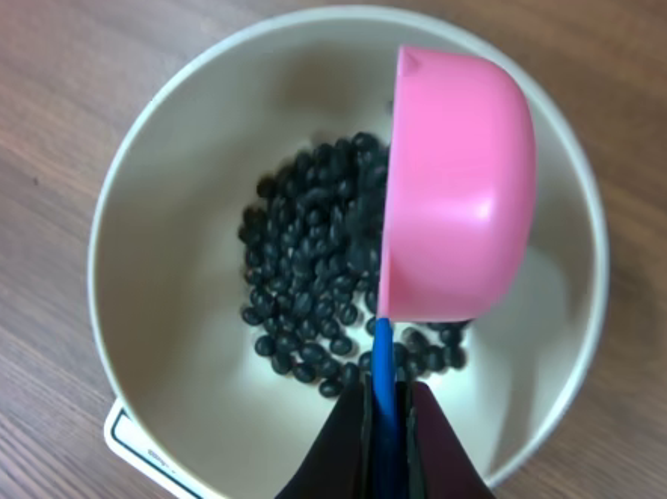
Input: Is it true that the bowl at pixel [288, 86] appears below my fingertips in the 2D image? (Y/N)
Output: N
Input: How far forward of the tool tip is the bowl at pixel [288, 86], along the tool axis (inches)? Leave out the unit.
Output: 5
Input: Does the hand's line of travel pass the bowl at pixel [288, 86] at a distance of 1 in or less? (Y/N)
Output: N
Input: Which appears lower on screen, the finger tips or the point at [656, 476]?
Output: the point at [656, 476]
